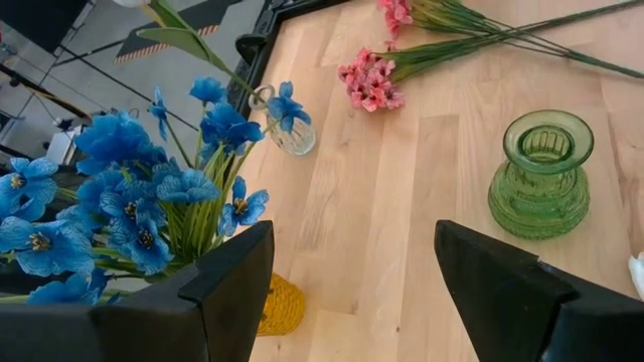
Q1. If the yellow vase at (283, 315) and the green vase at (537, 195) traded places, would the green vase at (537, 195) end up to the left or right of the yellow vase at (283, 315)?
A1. left

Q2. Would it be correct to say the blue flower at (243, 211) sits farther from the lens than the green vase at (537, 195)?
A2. no

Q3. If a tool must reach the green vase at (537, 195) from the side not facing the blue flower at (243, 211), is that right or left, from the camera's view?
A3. right

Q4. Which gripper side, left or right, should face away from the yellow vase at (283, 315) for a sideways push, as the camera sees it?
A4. right

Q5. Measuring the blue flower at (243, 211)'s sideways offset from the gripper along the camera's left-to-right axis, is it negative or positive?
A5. negative

